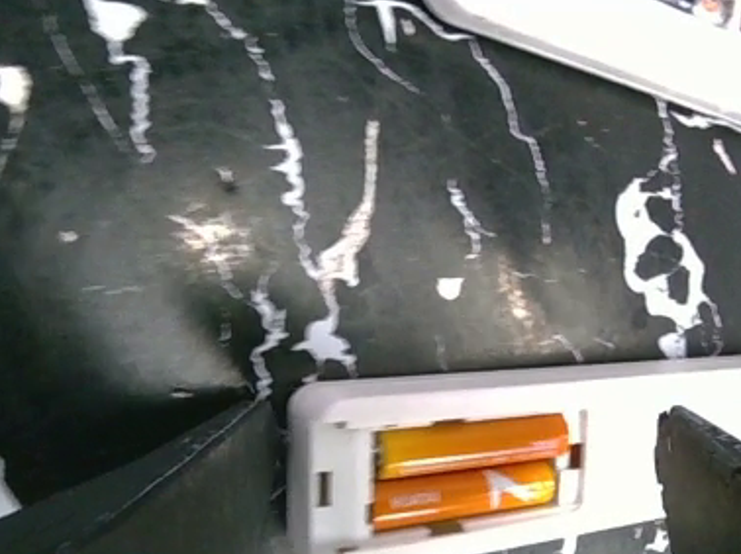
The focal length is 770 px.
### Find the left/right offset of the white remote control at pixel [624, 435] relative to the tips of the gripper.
37 mm to the right

